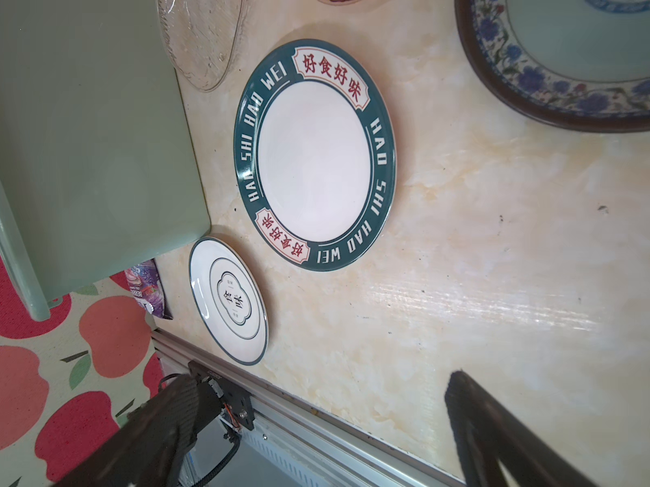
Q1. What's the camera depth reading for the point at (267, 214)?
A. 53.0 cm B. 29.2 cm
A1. B.

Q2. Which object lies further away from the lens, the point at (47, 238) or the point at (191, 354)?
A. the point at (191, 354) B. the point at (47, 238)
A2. A.

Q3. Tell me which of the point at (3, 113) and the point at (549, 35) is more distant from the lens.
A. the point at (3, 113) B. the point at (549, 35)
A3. A.

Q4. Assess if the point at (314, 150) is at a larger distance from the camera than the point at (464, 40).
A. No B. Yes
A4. B.

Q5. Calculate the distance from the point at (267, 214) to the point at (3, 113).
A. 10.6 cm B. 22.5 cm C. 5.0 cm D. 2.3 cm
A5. B.

